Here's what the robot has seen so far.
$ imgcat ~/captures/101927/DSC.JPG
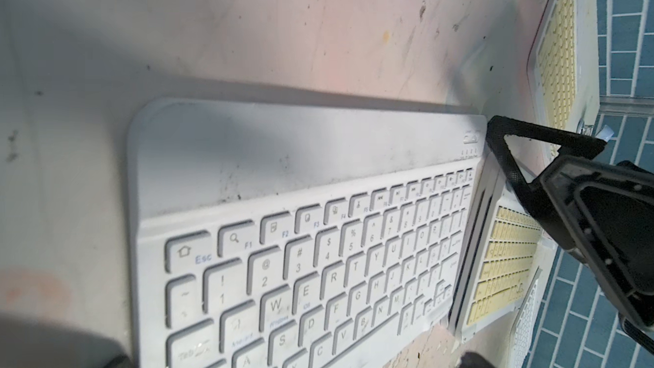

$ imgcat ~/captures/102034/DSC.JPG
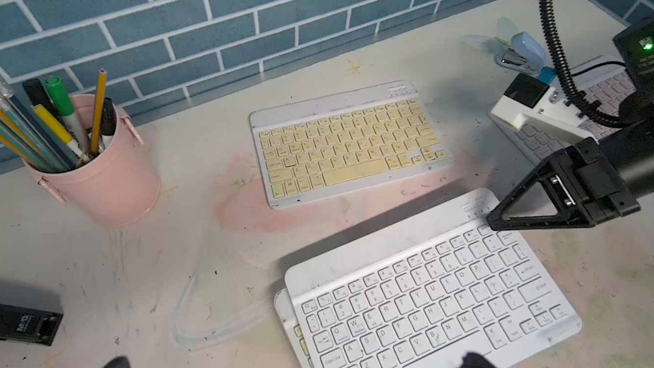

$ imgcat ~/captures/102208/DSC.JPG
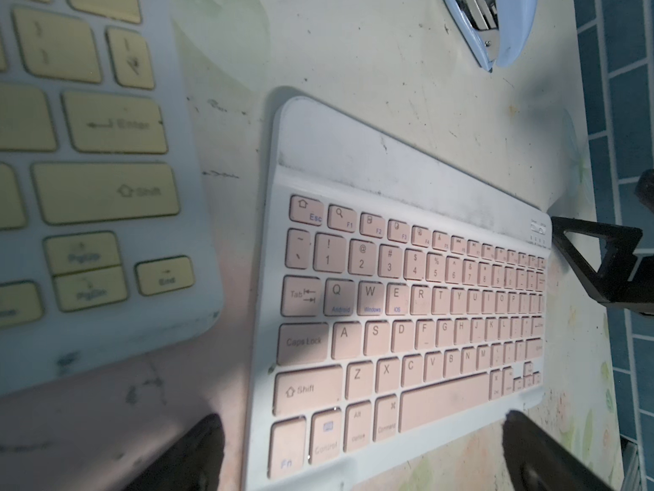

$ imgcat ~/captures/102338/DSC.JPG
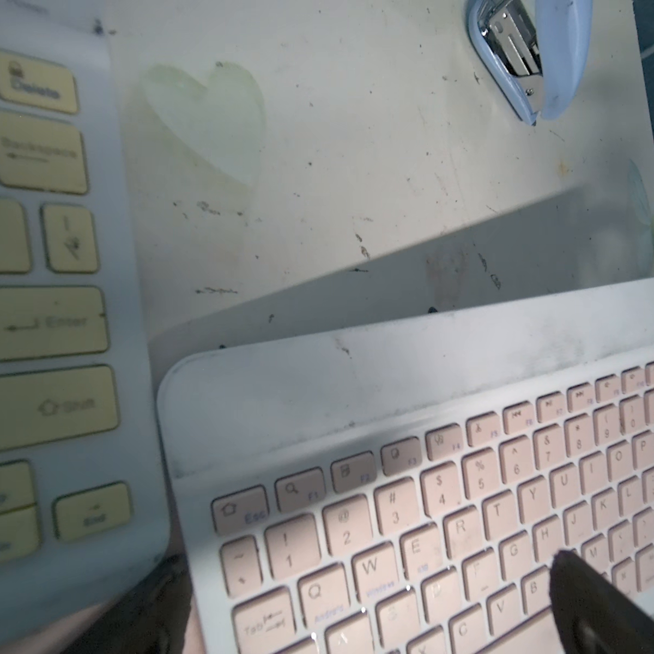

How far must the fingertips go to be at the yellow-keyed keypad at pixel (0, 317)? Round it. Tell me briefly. Close to 10 cm.
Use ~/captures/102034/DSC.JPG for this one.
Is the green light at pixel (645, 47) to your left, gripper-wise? No.
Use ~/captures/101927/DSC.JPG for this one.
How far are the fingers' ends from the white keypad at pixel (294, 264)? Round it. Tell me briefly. Estimated at 4 cm.
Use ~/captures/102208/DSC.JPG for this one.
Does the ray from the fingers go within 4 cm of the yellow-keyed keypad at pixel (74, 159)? No.
